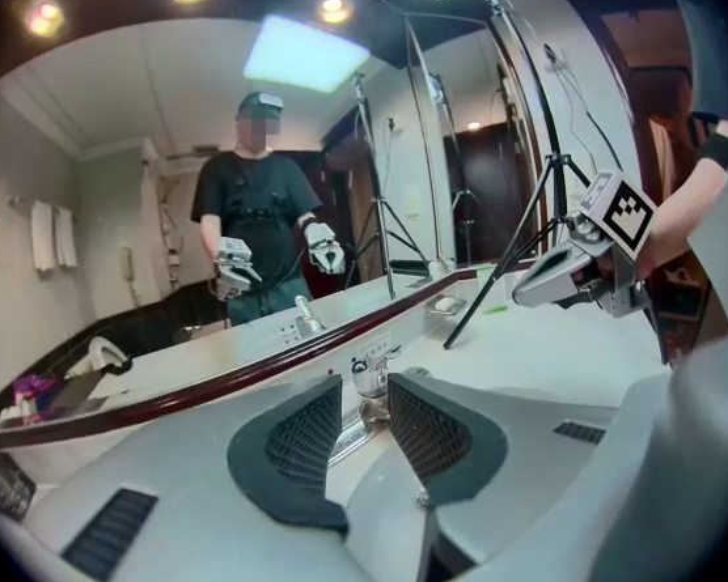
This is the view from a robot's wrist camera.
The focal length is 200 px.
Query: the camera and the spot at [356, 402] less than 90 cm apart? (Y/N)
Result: Y.
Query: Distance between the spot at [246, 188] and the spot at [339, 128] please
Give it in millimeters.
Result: About 1309 mm.
